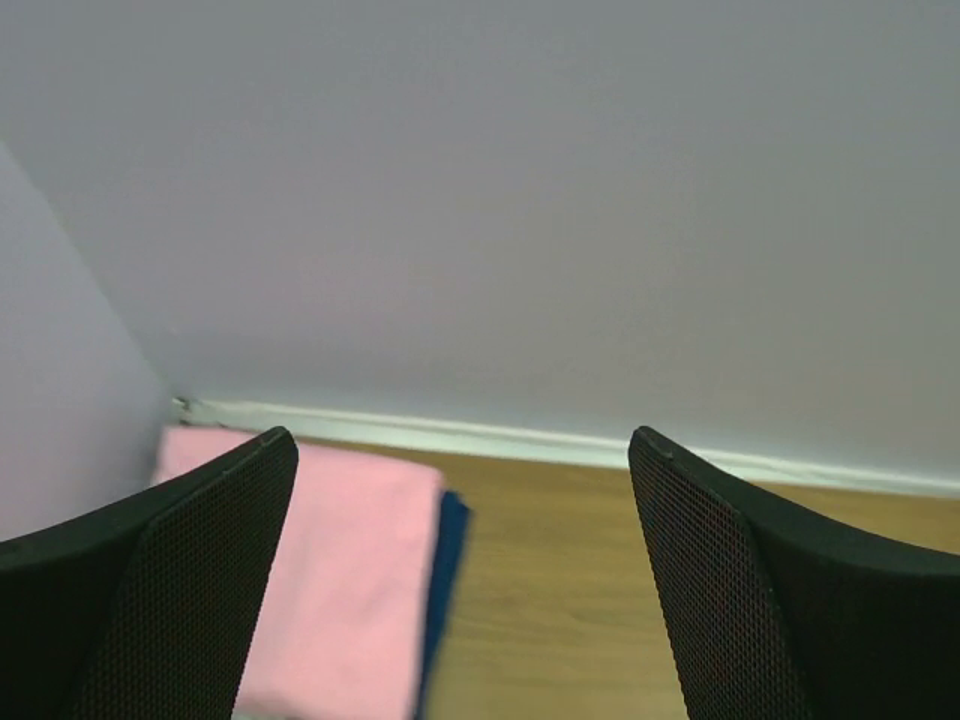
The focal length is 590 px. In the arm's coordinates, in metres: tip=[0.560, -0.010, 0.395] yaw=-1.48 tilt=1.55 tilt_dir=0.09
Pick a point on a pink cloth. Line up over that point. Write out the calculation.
Pink cloth: at (335, 651)
Where the gripper would land: (433, 701)
Error right in the picture ≈ -0.070 m
Error up in the picture ≈ 0.021 m
Picture right, in the arm's axes = (cos(yaw), sin(yaw)) = (cos(-1.48), sin(-1.48)) = (0.091, -0.996)
Picture up, in the arm's axes = (-sin(yaw), cos(yaw)) = (0.996, 0.091)
Move = error right * picture right + error up * picture up = -0.070 * (0.091, -0.996) + 0.021 * (0.996, 0.091) = (0.015, 0.072) m
Target = tip + move = (0.560, -0.010) + (0.015, 0.072) = (0.575, 0.062) m
Distance to move = sqrt(0.015^2 + 0.072^2) = 0.074 m
Lined up already (within 0.02 m)? 0.074 >= 0.02, so no
